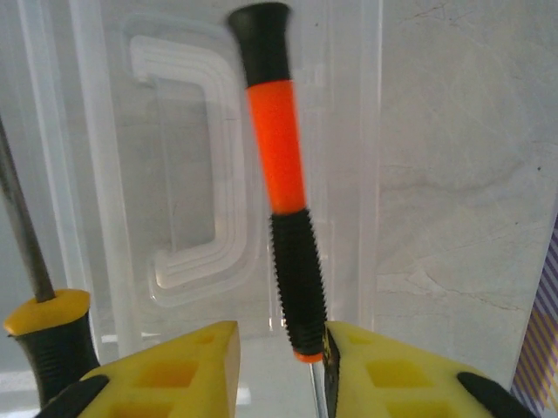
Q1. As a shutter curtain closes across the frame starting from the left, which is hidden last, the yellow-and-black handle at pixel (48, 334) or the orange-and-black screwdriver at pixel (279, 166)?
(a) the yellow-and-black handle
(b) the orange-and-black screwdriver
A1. (b)

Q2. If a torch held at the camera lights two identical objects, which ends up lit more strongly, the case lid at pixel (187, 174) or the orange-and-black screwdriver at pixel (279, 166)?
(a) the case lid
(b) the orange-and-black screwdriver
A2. (b)

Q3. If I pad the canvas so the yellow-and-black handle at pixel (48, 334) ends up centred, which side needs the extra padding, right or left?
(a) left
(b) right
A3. (a)

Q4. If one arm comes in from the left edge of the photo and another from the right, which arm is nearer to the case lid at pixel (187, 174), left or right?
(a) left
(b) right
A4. (a)

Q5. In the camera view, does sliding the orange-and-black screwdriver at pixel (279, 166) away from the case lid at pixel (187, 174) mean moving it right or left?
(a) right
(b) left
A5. (a)

